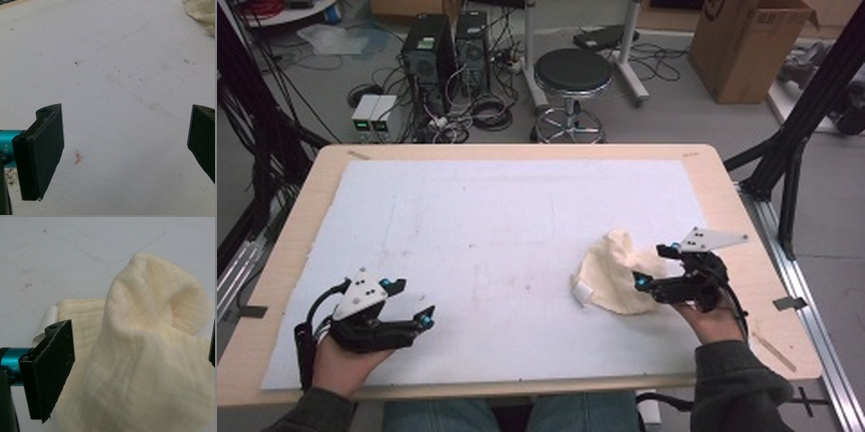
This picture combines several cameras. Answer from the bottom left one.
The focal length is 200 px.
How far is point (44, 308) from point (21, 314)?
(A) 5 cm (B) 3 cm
B
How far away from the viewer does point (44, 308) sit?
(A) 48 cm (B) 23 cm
B
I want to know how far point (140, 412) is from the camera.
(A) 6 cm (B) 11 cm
B
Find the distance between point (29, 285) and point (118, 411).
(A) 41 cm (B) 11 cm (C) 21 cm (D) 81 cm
C
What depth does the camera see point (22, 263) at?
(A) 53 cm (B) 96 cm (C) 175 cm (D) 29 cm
D
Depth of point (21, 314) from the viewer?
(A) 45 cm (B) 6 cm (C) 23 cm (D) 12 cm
C
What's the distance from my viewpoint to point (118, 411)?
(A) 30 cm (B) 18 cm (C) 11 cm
C
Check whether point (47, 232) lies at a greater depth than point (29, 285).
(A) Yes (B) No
A
